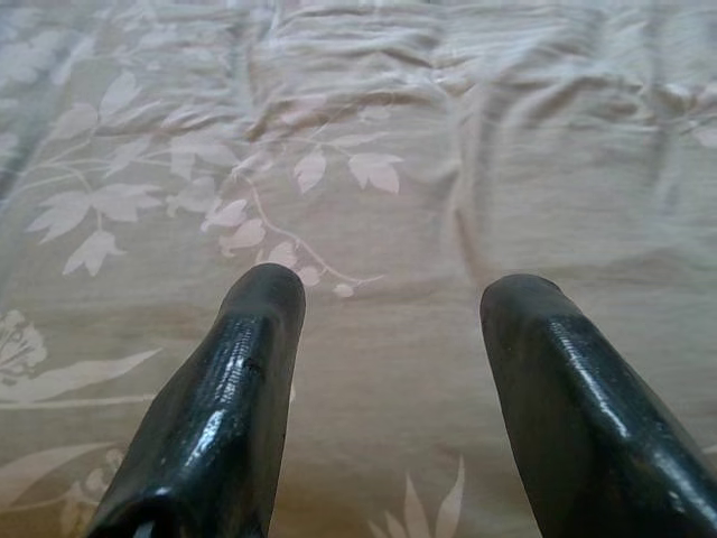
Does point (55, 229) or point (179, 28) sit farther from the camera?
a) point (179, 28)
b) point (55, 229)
a) point (179, 28)
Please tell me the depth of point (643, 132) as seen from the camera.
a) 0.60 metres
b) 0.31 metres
b) 0.31 metres
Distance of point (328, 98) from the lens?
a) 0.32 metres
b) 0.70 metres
a) 0.32 metres
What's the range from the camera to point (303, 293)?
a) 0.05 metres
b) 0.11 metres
b) 0.11 metres
